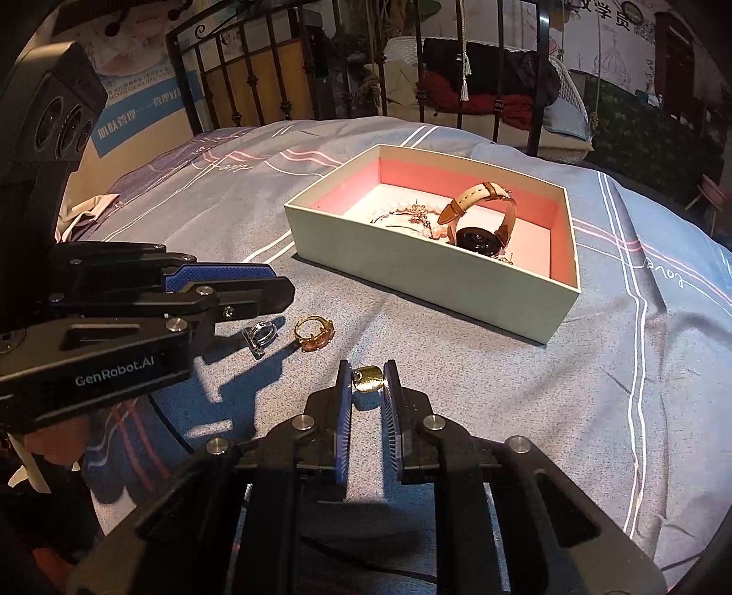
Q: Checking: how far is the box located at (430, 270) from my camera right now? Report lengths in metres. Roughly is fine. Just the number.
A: 0.16
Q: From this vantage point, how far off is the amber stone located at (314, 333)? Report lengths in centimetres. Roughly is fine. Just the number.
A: 16
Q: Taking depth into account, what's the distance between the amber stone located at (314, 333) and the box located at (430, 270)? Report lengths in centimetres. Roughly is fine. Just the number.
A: 8
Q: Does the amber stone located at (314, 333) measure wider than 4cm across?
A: no
